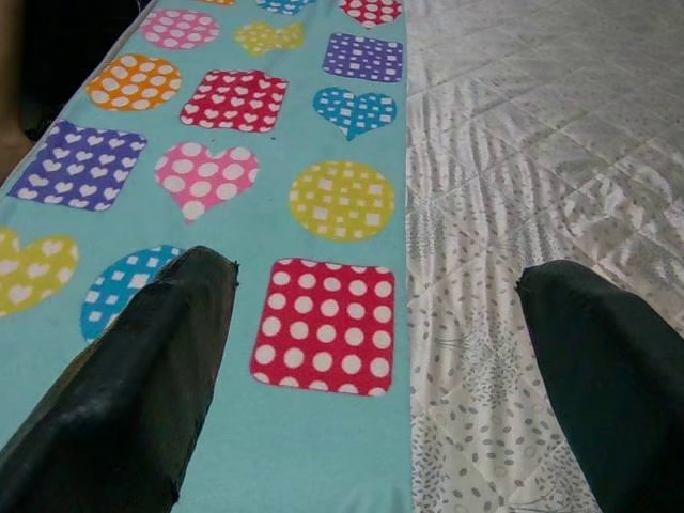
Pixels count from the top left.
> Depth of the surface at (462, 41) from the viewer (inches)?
Approximately 32.2 in
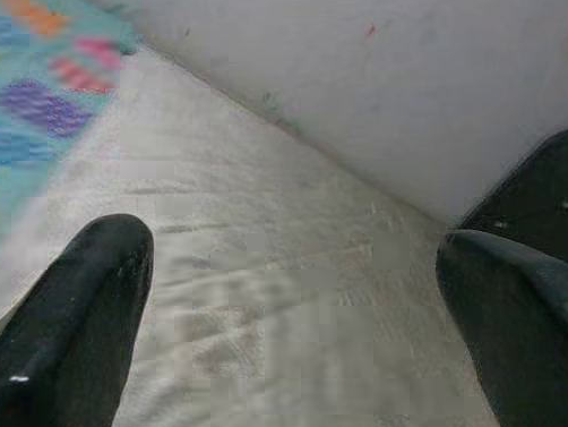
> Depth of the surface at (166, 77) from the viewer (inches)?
Approximately 46.9 in
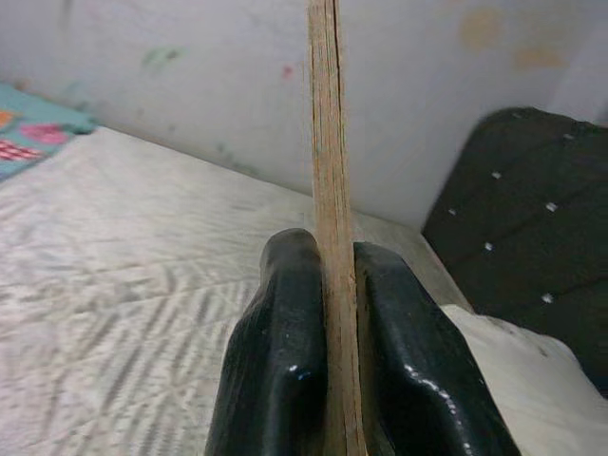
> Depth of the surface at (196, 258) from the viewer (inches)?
Approximately 32.6 in
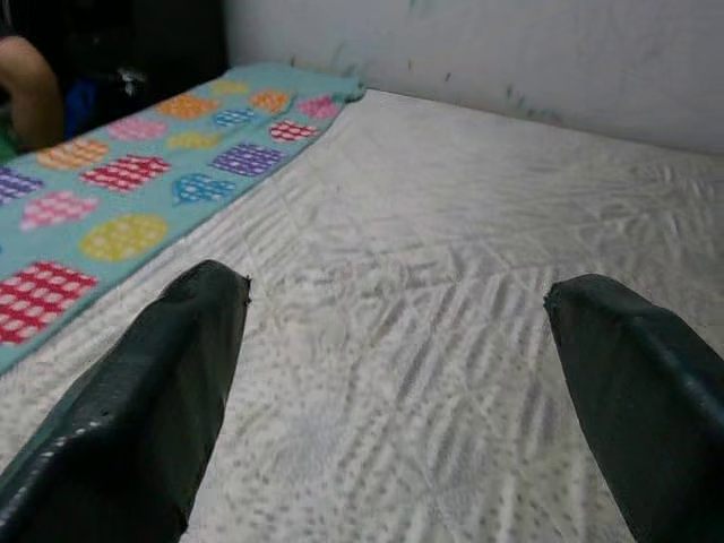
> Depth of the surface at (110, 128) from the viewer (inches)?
Approximately 42.9 in
